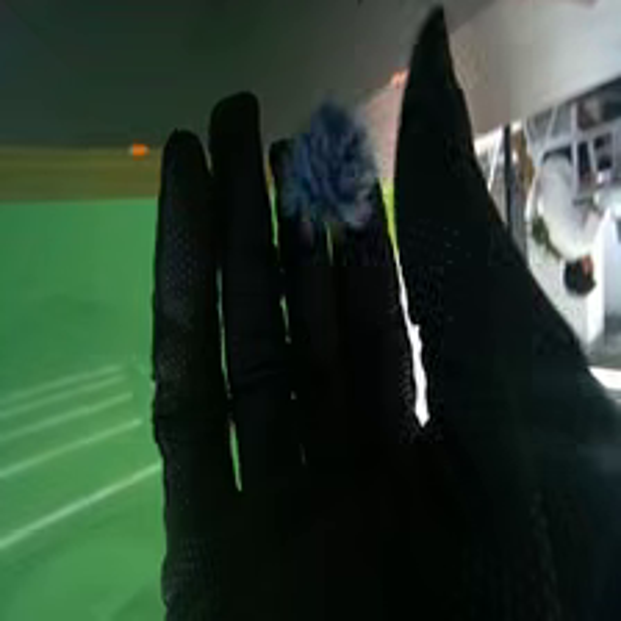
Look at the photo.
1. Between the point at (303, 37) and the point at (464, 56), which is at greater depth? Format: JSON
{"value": "point at (464, 56)"}
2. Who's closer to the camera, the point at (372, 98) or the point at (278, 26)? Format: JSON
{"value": "point at (278, 26)"}
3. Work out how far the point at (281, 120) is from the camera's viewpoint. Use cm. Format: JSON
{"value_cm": 24.4}
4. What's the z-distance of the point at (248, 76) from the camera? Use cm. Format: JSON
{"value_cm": 19.0}
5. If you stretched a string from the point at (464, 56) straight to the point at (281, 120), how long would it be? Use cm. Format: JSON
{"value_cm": 13.3}
